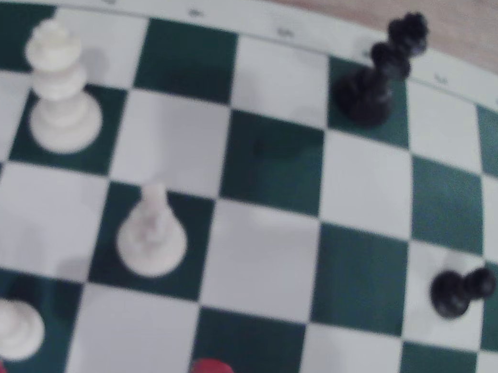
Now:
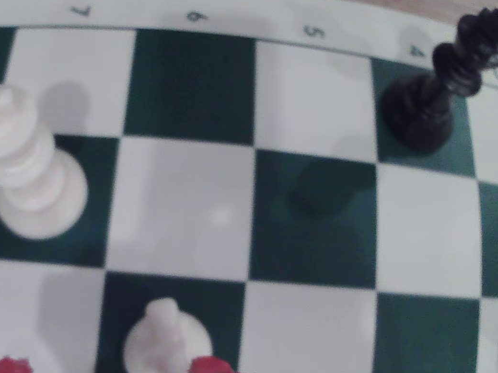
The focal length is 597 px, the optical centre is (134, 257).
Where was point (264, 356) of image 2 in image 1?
[226, 256]
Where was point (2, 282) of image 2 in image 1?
[28, 182]
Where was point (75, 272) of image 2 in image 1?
[86, 178]
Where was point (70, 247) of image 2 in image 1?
[83, 160]
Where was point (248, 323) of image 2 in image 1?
[215, 230]
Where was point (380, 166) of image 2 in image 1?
[328, 132]
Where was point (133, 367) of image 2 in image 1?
[125, 246]
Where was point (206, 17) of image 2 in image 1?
[203, 15]
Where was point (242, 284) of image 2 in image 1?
[212, 201]
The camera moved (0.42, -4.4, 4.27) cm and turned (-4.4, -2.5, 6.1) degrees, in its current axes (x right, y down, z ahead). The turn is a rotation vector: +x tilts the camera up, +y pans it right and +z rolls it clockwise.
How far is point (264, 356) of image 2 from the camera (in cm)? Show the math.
Same point in image 1: (226, 256)
Lens distortion: small
Corrected for the turn = (226, 256) rotated by (4.4, 2.5, -6.1) degrees = (250, 199)
Parallax in y = 199 - 356 = -157 px
Pixels from centre = 199 - 257 = -58 px
Depth = (focal length * move down - pixels from centre * move ahead) / parallax = (597 * (-4.4) - (-58) * 4.27) / (-157) = (-2626.8 - (-247.66)) / (-157) = -2379.14 / (-157) = 15.2 cm
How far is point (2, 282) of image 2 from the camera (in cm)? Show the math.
Same point in image 1: (28, 182)
Lens distortion: small
Corrected for the turn = (28, 182) rotated by (4.4, 2.5, -6.1) degrees = (44, 146)
Parallax in y = 146 - 282 = -136 px
Pixels from centre = 146 - 257 = -111 px
Depth = (focal length * move down - pixels from centre * move ahead) / parallax = (597 * (-4.4) - (-111) * 4.27) / (-136) = (-2626.8 - (-473.97)) / (-136) = -2152.83 / (-136) = 15.8 cm
